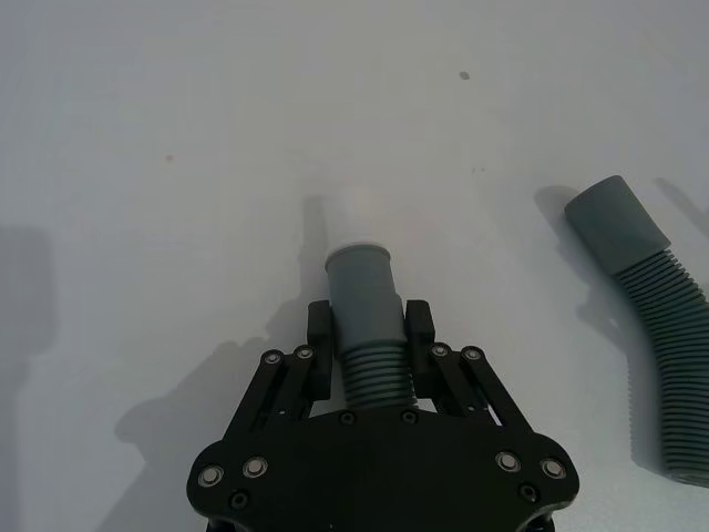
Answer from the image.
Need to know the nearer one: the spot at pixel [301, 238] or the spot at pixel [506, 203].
the spot at pixel [301, 238]

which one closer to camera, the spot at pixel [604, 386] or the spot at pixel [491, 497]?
the spot at pixel [491, 497]

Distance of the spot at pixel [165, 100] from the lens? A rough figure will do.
18 cm

